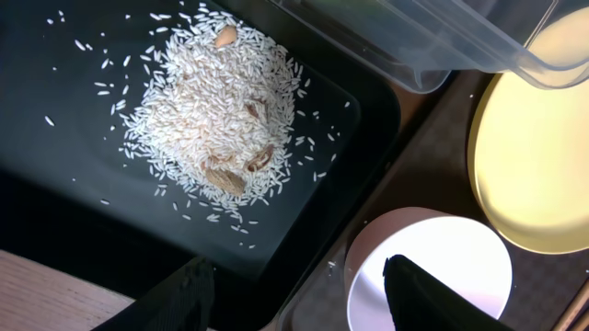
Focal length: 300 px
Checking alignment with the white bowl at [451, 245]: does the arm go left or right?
Right
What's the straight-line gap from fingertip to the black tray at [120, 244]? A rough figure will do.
About 16 cm
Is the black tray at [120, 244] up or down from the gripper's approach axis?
Down
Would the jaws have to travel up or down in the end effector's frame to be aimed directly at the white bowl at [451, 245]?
Down
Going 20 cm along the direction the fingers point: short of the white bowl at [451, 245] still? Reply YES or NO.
NO
